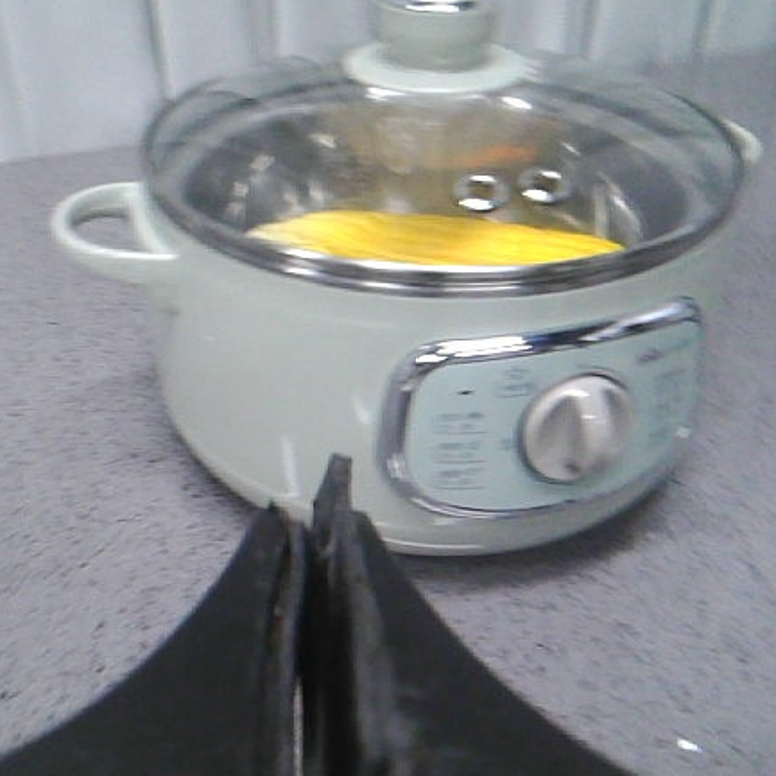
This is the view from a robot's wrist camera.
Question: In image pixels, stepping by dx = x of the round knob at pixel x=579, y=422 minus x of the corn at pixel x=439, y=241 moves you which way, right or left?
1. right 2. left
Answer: 1

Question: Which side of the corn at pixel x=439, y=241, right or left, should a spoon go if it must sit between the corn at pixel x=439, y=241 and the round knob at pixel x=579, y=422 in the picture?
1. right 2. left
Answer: 1

